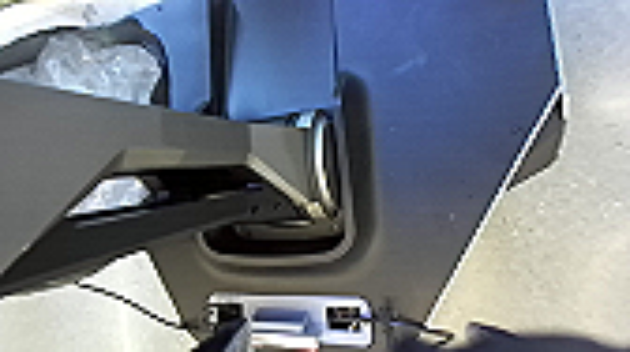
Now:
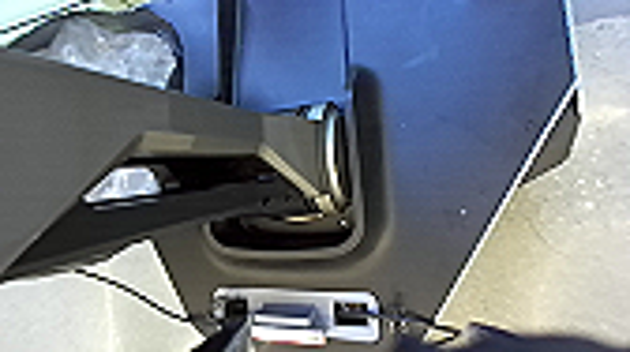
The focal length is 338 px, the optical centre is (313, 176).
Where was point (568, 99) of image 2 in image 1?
[553, 103]
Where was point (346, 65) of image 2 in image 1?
[335, 70]
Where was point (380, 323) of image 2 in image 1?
[373, 327]
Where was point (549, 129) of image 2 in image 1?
[534, 136]
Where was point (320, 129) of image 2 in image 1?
[309, 136]
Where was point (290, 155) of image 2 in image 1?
[278, 164]
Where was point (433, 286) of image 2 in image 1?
[423, 289]
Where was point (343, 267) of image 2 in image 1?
[334, 272]
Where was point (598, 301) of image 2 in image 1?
[589, 300]
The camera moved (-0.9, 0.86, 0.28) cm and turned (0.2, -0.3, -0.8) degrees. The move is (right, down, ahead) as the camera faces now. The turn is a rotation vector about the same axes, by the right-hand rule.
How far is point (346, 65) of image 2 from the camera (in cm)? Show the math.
In image 1: (335, 70)
Lens distortion: small
Corrected for the turn = (335, 70) rotated by (-0.2, 0.3, 0.8) degrees = (338, 72)
Disparity in x = 338 - 346 = -8 px, too small to triangulate
Depth by eye ≈ 40.2 cm
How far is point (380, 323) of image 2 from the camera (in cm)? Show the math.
In image 1: (373, 327)
Lens distortion: small
Corrected for the turn = (373, 327) rotated by (-0.2, 0.3, 0.8) degrees = (373, 329)
Disparity in x = 373 - 380 = -7 px, too small to triangulate
Depth by eye ≈ 36.6 cm
